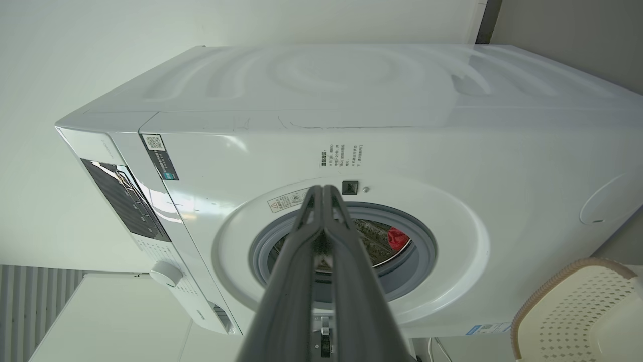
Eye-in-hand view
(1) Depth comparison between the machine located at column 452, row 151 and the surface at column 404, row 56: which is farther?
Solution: Farther: the surface at column 404, row 56
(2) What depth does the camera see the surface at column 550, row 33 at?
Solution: The surface at column 550, row 33 sits about 0.540 m away.
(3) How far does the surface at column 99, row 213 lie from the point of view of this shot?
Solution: Somewhere near 1.128 m.
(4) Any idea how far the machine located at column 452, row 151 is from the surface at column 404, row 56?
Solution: My estimate is 0.366 m.
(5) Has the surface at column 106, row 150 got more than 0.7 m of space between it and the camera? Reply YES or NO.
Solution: NO
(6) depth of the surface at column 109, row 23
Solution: The depth is 0.693 m.
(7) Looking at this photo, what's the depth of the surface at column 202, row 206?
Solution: Around 0.345 m.
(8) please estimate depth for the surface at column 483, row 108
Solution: Estimated at 0.307 m.
